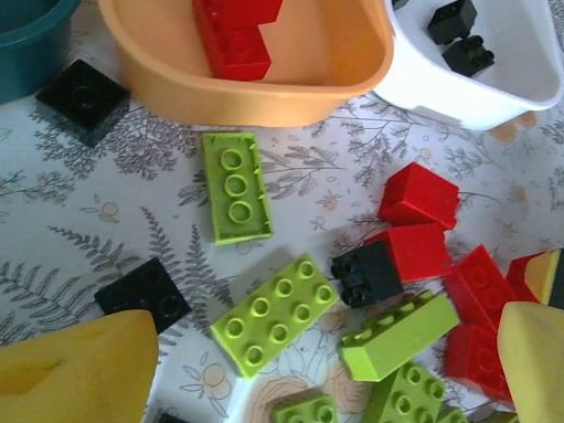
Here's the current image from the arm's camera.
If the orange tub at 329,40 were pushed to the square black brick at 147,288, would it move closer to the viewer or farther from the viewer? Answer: closer
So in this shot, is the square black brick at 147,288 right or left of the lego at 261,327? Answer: left
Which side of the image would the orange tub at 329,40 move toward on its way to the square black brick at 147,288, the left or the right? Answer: left
